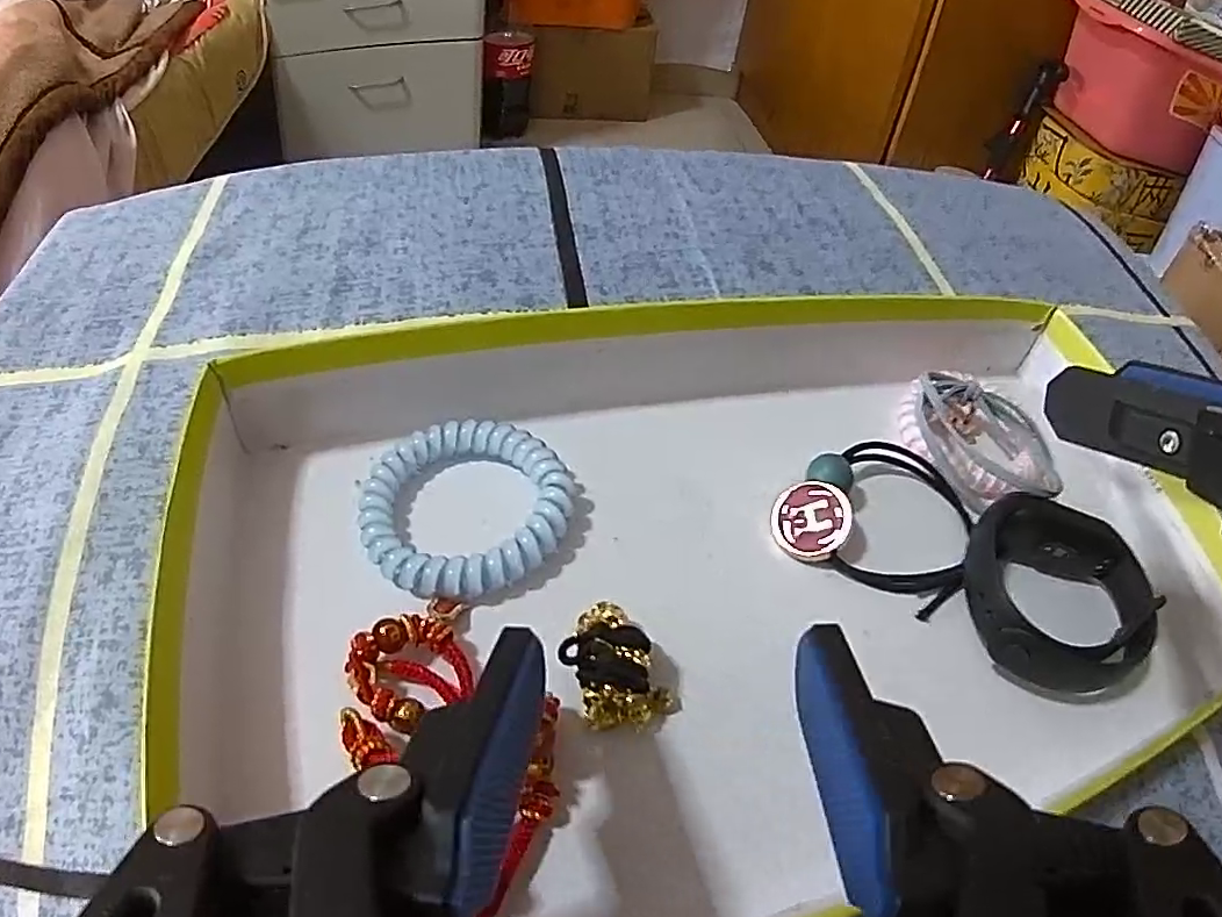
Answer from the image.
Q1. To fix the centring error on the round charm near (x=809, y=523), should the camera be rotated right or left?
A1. right

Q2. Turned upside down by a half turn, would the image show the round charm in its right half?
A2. no

